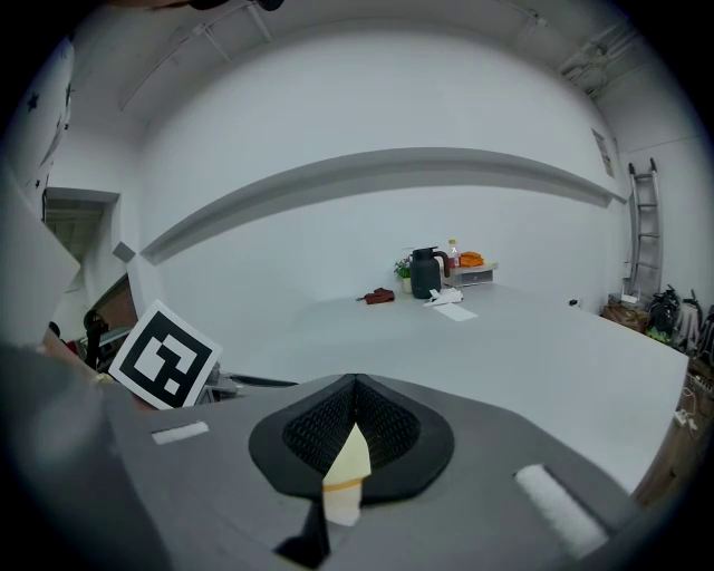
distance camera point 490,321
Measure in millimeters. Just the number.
388
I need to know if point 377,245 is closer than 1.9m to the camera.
Yes
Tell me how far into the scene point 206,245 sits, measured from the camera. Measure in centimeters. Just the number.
95.3
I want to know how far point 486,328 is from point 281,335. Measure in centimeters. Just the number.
62.6
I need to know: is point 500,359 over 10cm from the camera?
Yes
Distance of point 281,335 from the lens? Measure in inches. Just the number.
21.6
